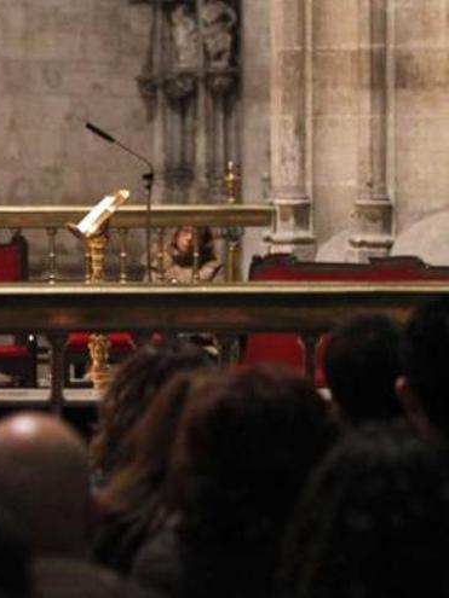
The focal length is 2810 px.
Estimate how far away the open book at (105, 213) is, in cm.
1228.1
